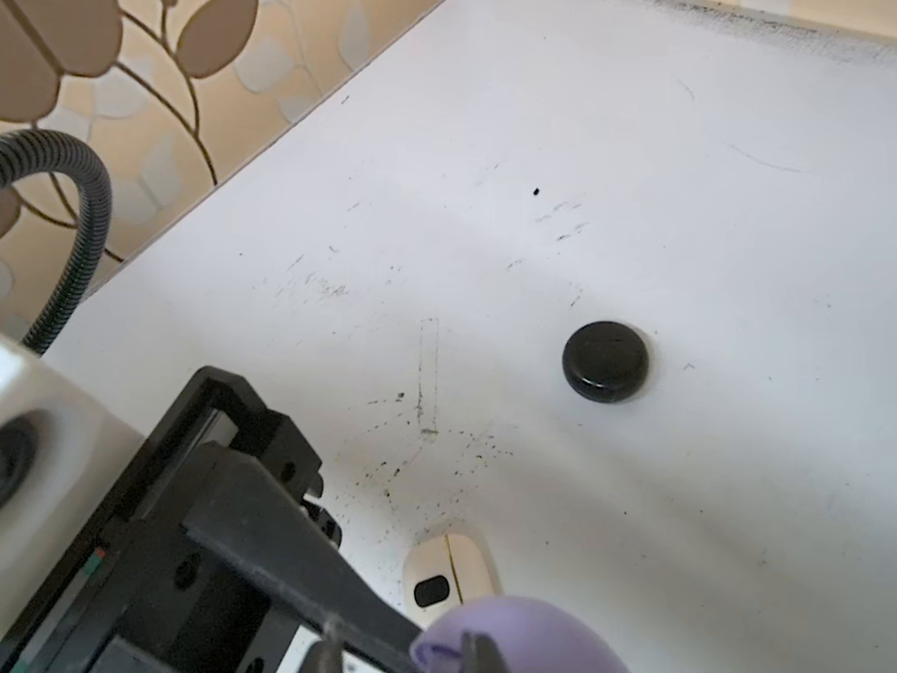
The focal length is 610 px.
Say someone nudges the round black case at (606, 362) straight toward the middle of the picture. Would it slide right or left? left
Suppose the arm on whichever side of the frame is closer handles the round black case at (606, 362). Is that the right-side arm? yes
